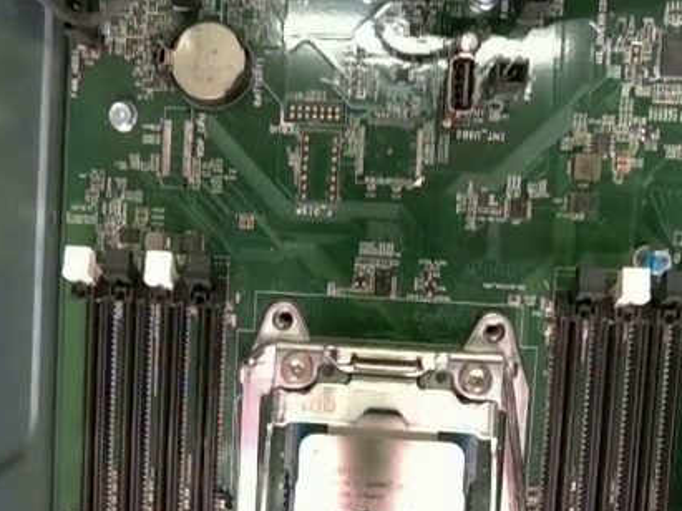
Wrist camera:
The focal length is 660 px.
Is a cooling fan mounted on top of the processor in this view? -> No, the top of the processor is exposed, with no fan mounted on it.
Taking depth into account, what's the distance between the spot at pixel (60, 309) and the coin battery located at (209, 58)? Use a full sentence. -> The spot at pixel (60, 309) and the coin battery located at (209, 58) sit about 8 cm from each other.
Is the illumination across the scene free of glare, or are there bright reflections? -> There are bright reflections, most noticeably on the upper part of the board and on the metal surfaces.
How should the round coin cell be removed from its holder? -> It should be released gently from its holder with a non-conductive tool, with the power disconnected and without forcing the contacts.
